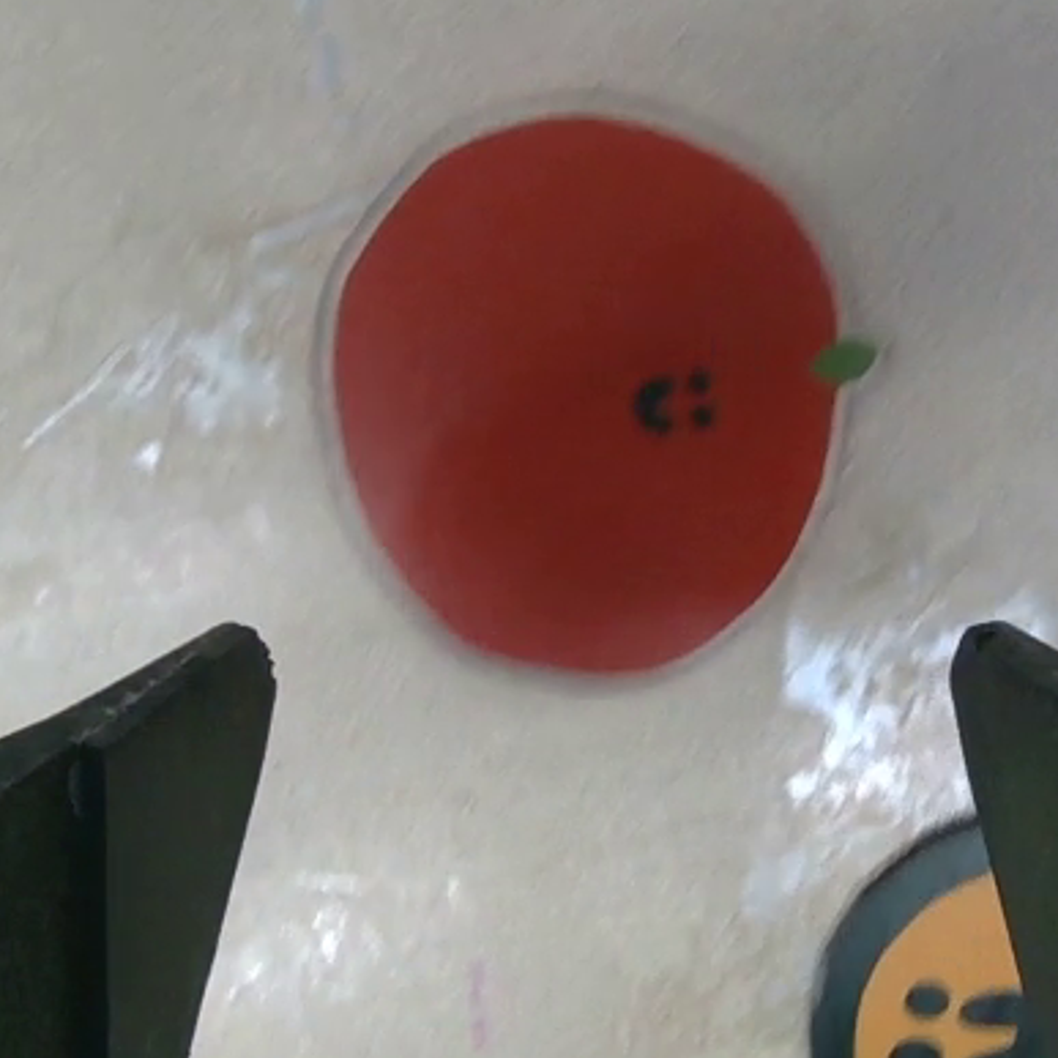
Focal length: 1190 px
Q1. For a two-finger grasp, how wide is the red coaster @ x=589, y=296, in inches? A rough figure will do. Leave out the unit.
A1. 3

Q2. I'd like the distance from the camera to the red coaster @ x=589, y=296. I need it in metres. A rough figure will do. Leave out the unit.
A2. 0.18

